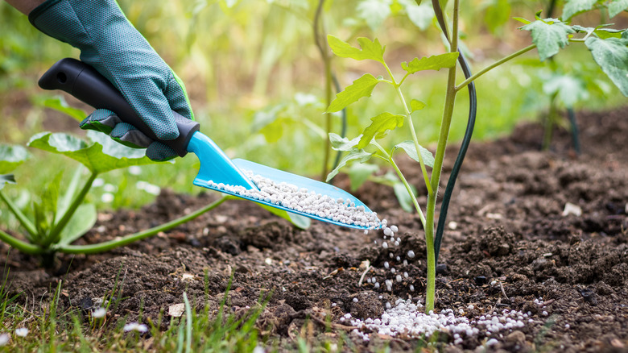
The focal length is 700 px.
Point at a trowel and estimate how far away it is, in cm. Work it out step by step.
Position in the image: (186, 140)
Edge pixels: (48, 70), (365, 227)
Size in the image = √((365 - 48)² + (227 - 70)²) = 354 px
Physical size ≈ 30.8 cm
Depth = focal length · physical size / size in the image = 700 · 30.8 / 354 = 60.9 cm
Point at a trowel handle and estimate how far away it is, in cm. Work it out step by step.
Position in the image: (109, 98)
Edge pixels: (50, 68), (188, 140)
Size in the image = √((188 - 50)² + (140 - 68)²) = 156 px
Physical size ≈ 13.4 cm
Depth = focal length · physical size / size in the image = 700 · 13.4 / 156 = 60.1 cm
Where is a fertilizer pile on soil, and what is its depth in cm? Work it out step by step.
Position in the image: (439, 321)
Edge pixels: (345, 318), (532, 321)
Size in the image = √((532 - 345)² + (321 - 318)²) = 187 px
Physical size ≈ 14.4 cm
Depth = focal length · physical size / size in the image = 700 · 14.4 / 187 = 53.9 cm
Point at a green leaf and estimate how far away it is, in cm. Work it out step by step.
Position in the image: (91, 153)
Edge pixels: (31, 139), (155, 163)
Size in the image = √((155 - 31)² + (163 - 139)²) = 126 px
Physical size ≈ 12.0 cm
Depth = focal length · physical size / size in the image = 700 · 12.0 / 126 = 66.7 cm
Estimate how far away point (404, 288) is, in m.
0.61
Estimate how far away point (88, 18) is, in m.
0.60
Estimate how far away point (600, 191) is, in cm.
78.4
